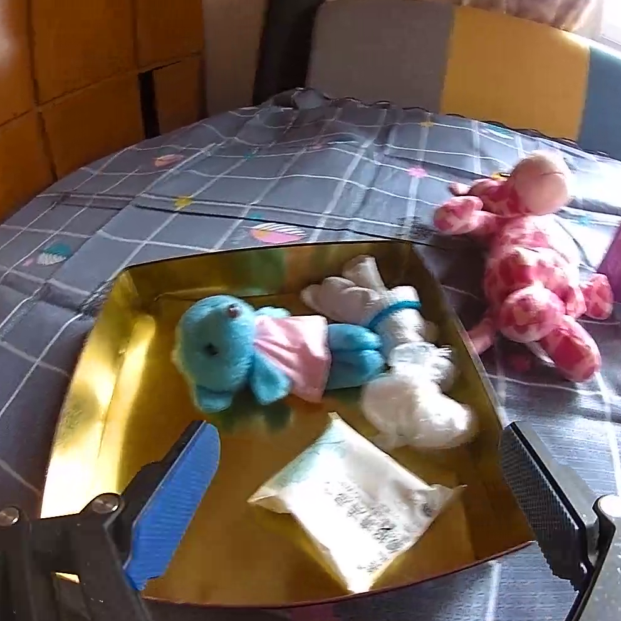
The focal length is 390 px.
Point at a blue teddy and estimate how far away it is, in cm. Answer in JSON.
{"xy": [230, 346], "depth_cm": 23.9}
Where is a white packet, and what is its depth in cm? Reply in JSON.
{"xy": [363, 507], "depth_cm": 20.0}
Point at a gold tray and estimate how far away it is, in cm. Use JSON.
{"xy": [126, 408], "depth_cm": 25.7}
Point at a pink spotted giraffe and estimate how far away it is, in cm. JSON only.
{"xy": [537, 298], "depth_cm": 25.0}
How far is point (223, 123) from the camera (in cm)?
74.9
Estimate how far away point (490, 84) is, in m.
0.813
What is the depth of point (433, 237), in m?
0.451
